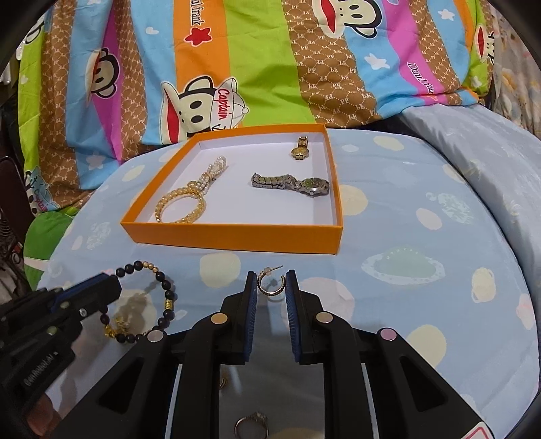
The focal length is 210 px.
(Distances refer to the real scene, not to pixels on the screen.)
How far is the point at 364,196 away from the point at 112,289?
9.23 inches

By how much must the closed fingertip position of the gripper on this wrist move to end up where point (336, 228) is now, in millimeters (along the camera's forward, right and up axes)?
(8, 43, 36)

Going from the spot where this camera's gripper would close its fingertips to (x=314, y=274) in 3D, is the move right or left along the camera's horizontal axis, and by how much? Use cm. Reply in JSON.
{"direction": "right", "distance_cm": 3.0}

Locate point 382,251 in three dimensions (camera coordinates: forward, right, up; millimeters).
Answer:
(152, 89, -20)

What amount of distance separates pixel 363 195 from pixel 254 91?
13.96 inches

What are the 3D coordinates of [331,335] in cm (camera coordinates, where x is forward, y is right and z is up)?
(6.4, 2.1, -3.8)

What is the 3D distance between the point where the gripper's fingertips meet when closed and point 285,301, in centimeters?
1.9

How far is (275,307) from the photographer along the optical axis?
0.135m

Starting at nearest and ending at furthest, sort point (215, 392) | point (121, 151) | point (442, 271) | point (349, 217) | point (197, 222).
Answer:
1. point (215, 392)
2. point (442, 271)
3. point (349, 217)
4. point (197, 222)
5. point (121, 151)

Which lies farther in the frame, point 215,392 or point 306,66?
point 306,66

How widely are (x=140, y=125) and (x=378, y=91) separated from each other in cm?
57.0

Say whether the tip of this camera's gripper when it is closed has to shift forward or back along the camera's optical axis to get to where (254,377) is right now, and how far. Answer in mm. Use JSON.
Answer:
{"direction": "back", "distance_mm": 25}

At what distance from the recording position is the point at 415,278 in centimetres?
13.0

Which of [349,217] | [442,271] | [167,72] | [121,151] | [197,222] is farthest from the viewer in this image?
[121,151]

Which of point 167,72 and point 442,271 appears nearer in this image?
point 442,271

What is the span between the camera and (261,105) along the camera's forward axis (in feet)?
1.329

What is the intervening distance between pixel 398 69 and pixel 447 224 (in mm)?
454

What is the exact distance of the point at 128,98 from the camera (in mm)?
416

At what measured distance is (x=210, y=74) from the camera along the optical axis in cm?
37.2

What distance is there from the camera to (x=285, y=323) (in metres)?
0.127

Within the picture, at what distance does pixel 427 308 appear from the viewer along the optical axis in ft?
0.366

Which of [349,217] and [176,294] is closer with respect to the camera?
[176,294]

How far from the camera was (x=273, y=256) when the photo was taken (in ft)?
0.539

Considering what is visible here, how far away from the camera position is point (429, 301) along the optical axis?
4.51 inches

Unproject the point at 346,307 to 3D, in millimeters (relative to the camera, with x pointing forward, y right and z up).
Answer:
(127, 50, -54)

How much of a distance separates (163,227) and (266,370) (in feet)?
0.453

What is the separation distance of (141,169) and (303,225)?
34.1cm
